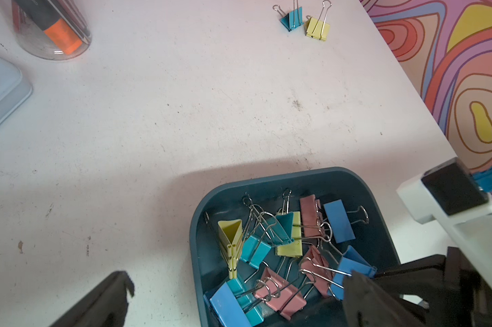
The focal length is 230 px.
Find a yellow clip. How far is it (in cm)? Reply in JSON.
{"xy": [229, 233], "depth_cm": 23.6}
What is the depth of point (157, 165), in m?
0.29
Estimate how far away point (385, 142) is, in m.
0.45
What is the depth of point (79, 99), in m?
0.29
